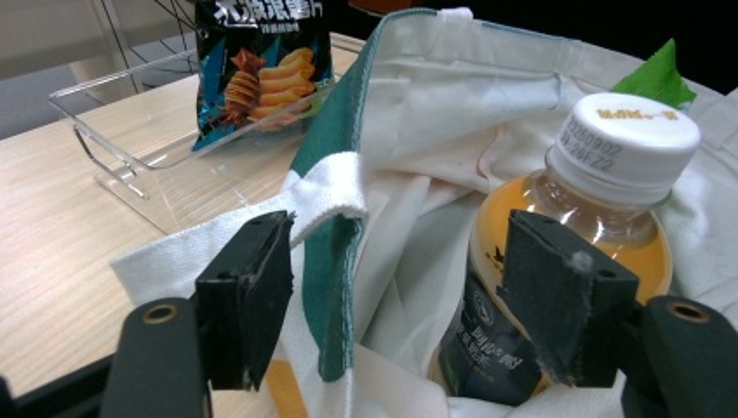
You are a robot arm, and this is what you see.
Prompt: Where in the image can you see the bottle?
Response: (610, 175)

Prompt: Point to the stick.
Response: I can't find the stick in this picture.

